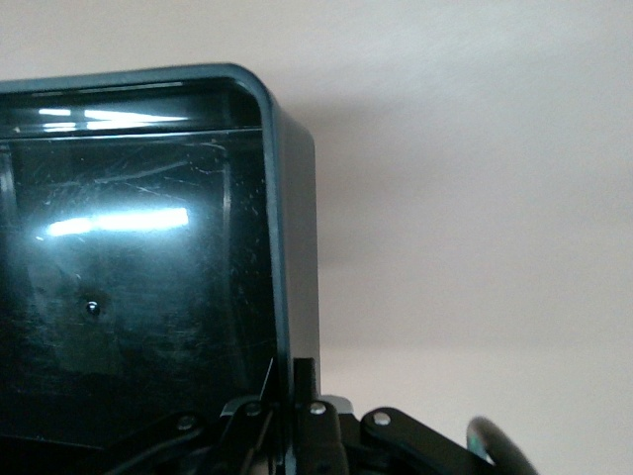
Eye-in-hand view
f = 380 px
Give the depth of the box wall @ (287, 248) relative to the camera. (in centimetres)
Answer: Depth: 12.3 cm.
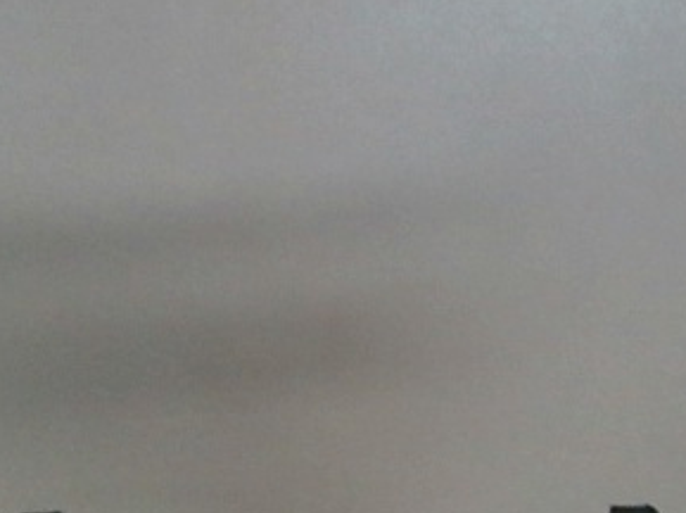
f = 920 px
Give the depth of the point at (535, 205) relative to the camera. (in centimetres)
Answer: Depth: 62.5 cm.
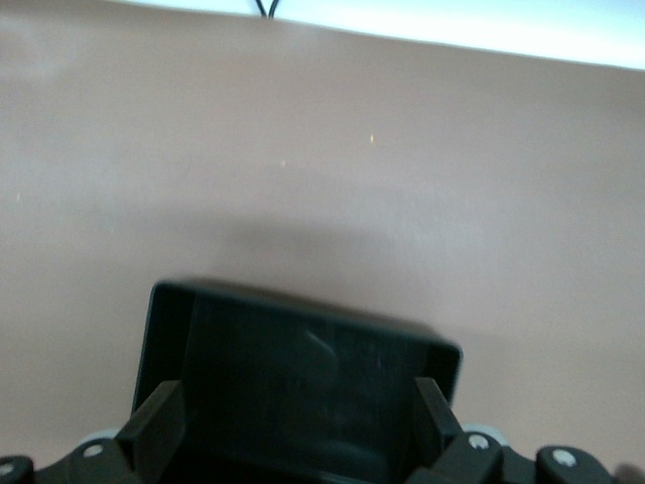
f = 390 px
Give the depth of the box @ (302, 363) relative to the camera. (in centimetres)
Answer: Depth: 49.0 cm.
